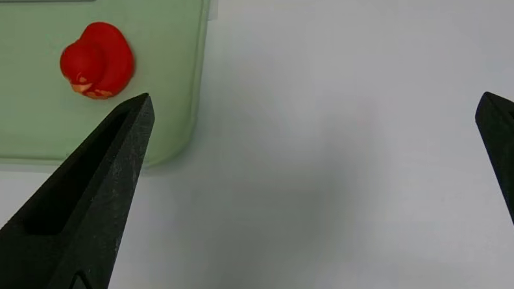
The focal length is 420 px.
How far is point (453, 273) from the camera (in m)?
0.233
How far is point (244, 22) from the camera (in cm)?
29.2
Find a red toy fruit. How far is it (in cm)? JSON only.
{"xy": [96, 59], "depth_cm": 25.8}
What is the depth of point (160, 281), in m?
0.251
